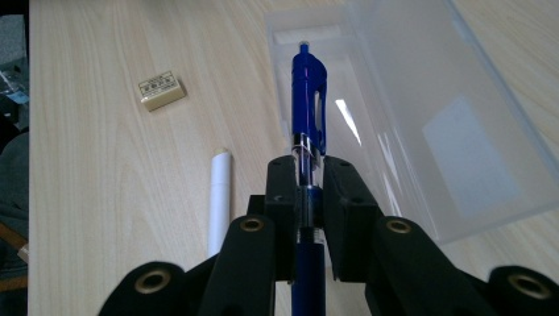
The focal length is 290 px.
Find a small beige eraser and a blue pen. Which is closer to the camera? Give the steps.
Small beige eraser: at (161, 91), depth ≈ 22.3 cm
Blue pen: at (309, 70), depth ≈ 11.7 cm
Comparison: 11.7 < 22.3
Closer to the camera: blue pen
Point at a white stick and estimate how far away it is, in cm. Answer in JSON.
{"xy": [222, 158], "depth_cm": 19.5}
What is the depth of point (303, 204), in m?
0.094
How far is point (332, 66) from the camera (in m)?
0.243
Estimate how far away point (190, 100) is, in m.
0.233
